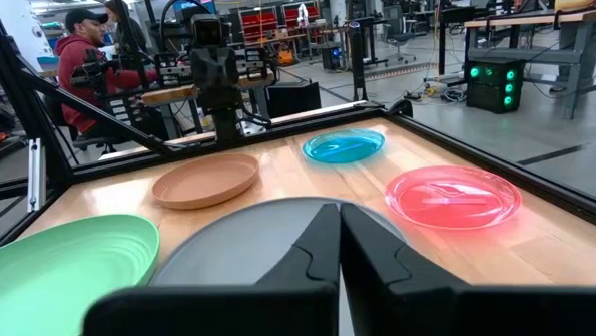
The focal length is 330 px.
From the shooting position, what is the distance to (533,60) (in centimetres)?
324.2

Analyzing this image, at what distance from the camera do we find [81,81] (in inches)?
76.16

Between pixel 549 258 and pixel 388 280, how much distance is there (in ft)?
1.10

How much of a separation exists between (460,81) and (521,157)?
6.316 ft

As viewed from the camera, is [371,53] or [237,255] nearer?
[237,255]

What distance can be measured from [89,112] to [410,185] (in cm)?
65.5

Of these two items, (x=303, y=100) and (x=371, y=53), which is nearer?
(x=303, y=100)

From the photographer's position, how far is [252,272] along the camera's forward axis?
0.33m

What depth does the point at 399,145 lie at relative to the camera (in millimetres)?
616

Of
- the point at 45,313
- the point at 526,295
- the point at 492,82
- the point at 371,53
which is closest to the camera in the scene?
the point at 526,295

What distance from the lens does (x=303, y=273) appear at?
0.206ft

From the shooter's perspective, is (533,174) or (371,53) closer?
(533,174)

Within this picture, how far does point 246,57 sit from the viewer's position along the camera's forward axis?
1.914 feet

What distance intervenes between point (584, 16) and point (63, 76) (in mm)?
3777

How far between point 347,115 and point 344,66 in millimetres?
4555

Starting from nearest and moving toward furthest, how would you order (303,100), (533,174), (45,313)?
(45,313)
(533,174)
(303,100)

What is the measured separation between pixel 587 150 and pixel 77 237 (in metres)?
3.18

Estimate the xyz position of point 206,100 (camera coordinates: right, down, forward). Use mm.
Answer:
(-188, -139, 678)

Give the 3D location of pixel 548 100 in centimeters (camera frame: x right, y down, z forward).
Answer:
(283.4, -75.9, 360.1)

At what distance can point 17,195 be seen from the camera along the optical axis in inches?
26.71

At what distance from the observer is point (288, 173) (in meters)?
0.58

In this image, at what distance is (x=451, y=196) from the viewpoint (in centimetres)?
42.6

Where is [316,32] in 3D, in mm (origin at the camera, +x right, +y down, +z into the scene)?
(281, -2082, 5025)
